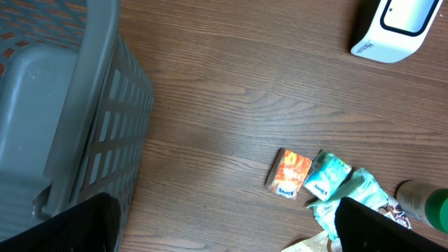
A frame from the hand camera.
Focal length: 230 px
Q1. Tell me the along-axis distance from the gripper's tips to the green cap. (in inches) Round it. Don't use digits.
A1. Seven inches.

Q2. Is the grey plastic basket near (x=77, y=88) positioned less than 3 inches from the arm's fingertips? Write 1 for yes and 0 for no.
A2. 0

Q3. can u tell if the green cap is left or right of gripper
A3. Right.

